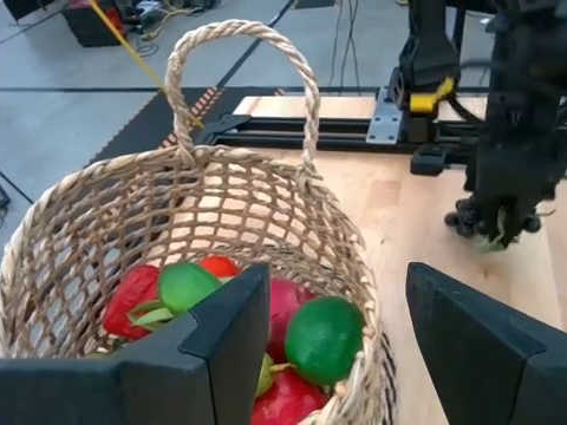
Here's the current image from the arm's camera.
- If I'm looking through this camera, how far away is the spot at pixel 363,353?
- 8.4 inches, roughly.
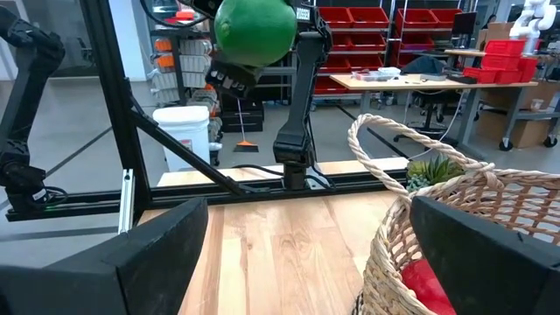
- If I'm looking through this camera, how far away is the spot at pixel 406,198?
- 11.9 inches, roughly.
